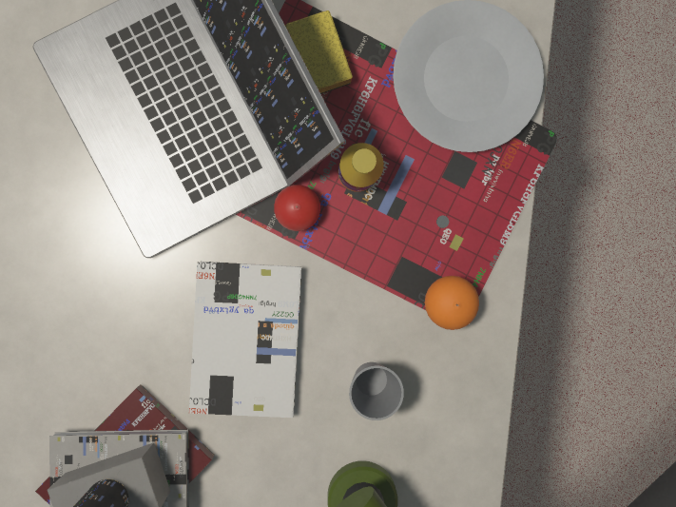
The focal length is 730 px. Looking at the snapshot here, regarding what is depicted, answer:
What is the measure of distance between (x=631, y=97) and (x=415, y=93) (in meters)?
0.91

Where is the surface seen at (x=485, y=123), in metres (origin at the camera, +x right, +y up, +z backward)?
(0.214, 0.189, -1.055)

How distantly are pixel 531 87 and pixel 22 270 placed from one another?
30.41 inches

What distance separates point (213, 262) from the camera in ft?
3.47

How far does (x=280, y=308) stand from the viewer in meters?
1.03

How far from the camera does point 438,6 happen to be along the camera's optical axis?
3.399ft

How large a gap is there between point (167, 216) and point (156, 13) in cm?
28.6

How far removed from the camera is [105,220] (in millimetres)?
1053

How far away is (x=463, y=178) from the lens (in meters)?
1.06

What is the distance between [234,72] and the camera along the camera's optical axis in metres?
1.02

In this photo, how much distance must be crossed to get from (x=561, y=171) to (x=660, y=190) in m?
0.24

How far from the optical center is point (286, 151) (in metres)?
0.99

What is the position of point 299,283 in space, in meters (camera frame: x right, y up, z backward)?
(-0.054, -0.043, -1.037)

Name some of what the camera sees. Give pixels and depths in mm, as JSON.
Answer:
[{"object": "plate", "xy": [468, 75], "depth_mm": 1056}, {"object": "laptop", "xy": [190, 99], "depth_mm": 1038}, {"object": "bottle", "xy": [360, 166], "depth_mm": 906}, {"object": "sponge", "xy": [320, 50], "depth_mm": 1014}]

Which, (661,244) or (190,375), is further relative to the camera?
(661,244)

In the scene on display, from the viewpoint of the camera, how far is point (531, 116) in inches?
41.04

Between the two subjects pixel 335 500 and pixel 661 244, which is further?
pixel 661 244
